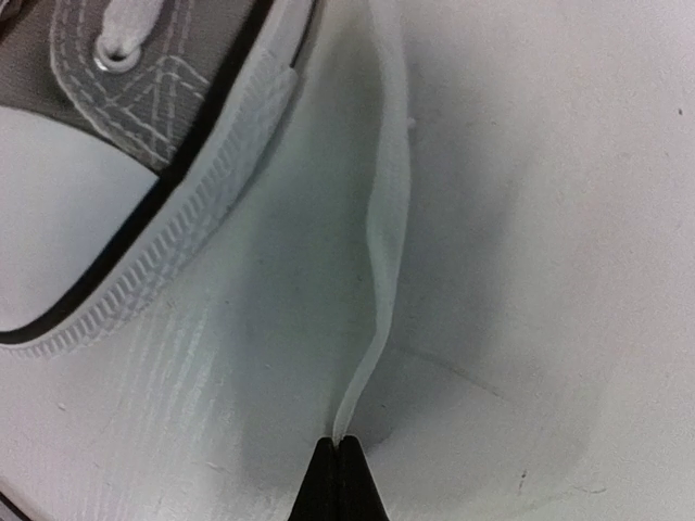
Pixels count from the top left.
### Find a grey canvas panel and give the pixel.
(141, 98)

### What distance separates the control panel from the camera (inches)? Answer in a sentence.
This photo doesn't show any control panel.

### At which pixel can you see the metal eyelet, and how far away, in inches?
(117, 52), 2.1 inches

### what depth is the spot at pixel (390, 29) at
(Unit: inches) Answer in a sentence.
It's about 3.4 inches away.

